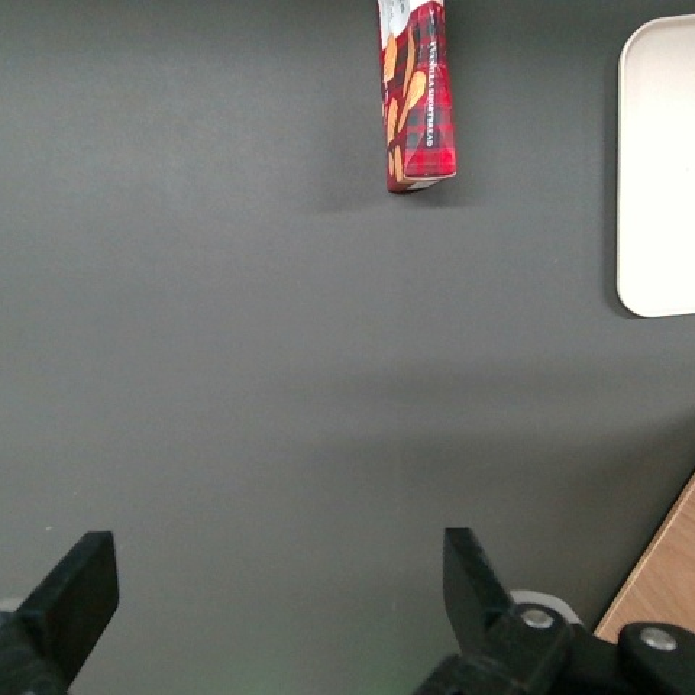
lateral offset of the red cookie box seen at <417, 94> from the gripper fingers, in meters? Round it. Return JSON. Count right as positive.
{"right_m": 0.09}
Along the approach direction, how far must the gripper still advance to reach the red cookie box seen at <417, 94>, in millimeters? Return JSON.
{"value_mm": 292}
